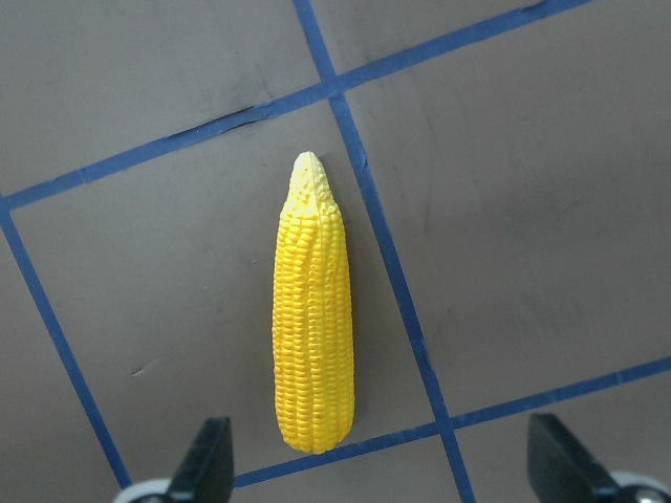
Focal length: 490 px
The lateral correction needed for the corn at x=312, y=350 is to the left.
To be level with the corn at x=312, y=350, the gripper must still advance 12.3 cm.
